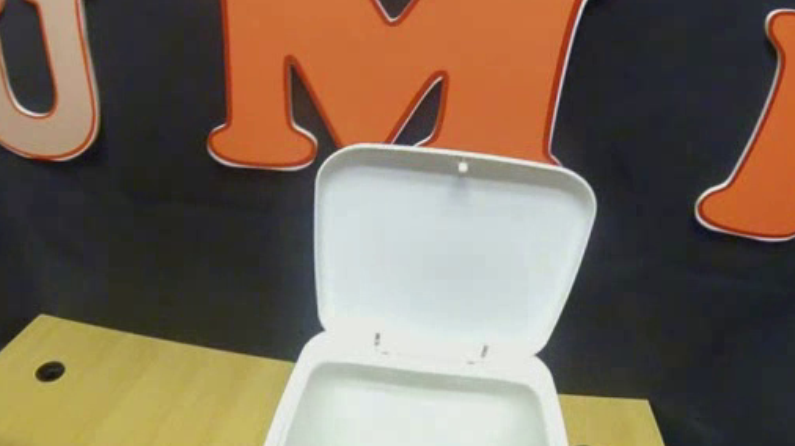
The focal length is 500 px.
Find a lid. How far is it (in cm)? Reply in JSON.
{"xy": [454, 230], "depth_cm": 33.2}
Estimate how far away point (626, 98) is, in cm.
36.1
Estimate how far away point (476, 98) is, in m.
0.385
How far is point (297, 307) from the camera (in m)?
0.618
